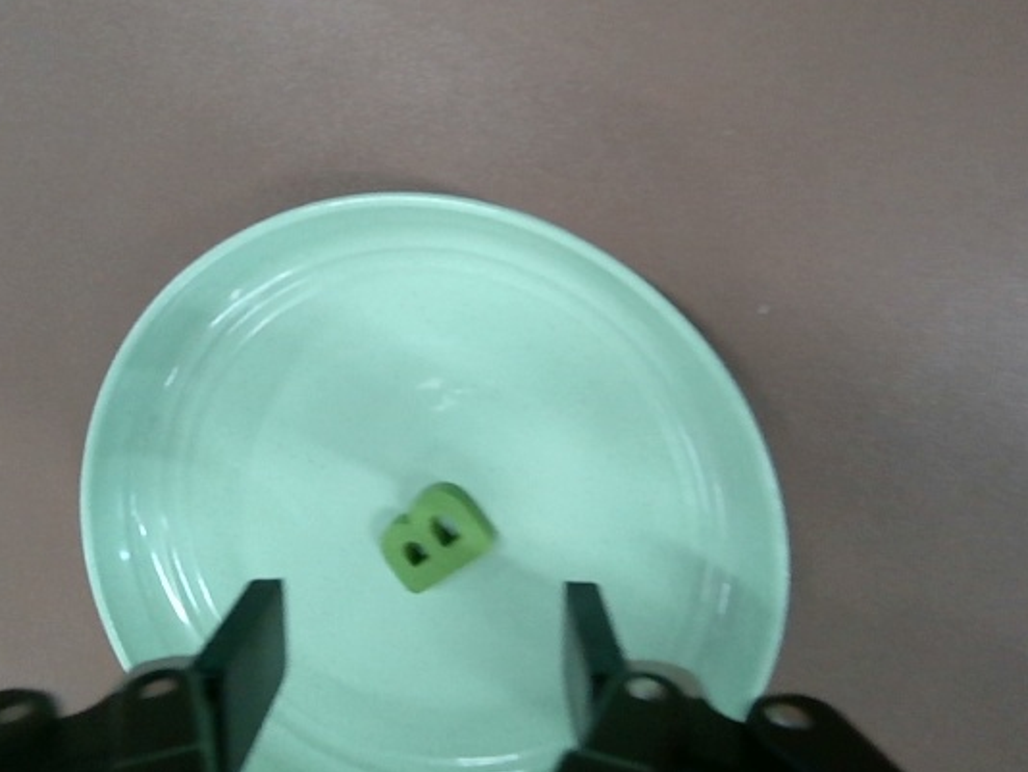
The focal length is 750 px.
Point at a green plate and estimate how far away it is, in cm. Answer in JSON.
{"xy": [366, 351], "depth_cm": 21.8}
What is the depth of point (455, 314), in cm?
21.1
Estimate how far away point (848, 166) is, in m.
0.19
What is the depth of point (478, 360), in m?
0.21
